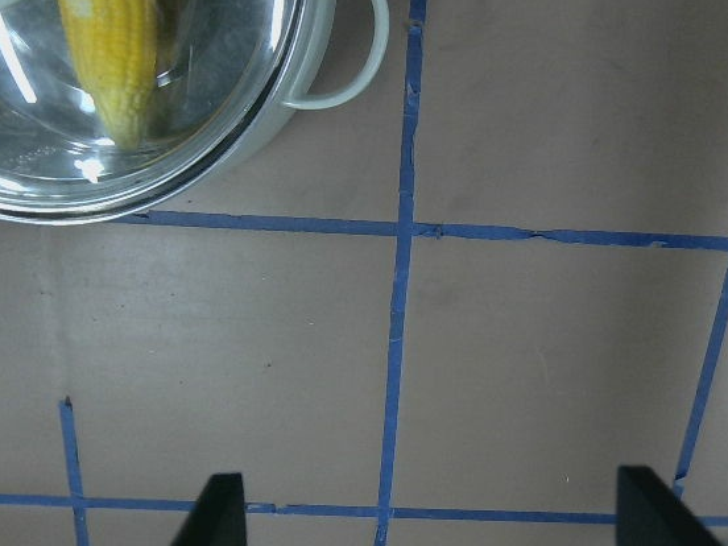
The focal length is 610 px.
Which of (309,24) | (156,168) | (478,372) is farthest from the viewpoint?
(478,372)

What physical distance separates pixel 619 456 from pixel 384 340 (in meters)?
0.211

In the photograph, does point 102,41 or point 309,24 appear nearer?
point 309,24

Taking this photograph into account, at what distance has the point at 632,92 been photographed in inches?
15.26

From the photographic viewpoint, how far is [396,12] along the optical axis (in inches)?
14.68

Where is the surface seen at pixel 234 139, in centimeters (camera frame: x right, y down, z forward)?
(-5.7, -5.9, 26.9)

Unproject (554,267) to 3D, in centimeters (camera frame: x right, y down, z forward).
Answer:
(13.4, -0.4, 42.8)

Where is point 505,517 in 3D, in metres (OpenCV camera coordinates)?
(0.116, 0.200, 0.502)

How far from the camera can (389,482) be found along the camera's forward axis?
19.30 inches

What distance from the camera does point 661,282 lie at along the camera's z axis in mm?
432

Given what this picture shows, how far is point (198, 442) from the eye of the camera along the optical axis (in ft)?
1.574

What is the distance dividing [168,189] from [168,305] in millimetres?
180

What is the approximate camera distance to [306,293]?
43.7 cm

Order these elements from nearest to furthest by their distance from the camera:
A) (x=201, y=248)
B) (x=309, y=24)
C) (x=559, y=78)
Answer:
(x=309, y=24) < (x=559, y=78) < (x=201, y=248)

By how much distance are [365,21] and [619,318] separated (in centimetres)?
27.1

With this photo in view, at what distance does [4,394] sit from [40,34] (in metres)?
0.273

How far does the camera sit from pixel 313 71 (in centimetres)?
29.3

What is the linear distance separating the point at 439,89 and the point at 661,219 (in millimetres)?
178

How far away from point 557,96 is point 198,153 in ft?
0.776

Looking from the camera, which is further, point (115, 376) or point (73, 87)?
point (115, 376)

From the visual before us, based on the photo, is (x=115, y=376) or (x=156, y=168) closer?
(x=156, y=168)

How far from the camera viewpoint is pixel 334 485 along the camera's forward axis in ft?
1.613

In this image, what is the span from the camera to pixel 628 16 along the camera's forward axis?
14.64 inches
